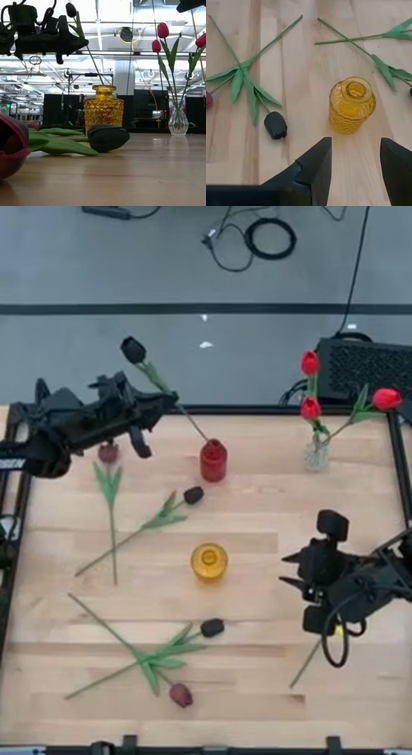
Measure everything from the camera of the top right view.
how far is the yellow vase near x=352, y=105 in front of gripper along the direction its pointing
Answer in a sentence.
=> Along the gripper's pointing direction, the yellow vase near x=352, y=105 lies ahead of the fingertips by 170 mm.
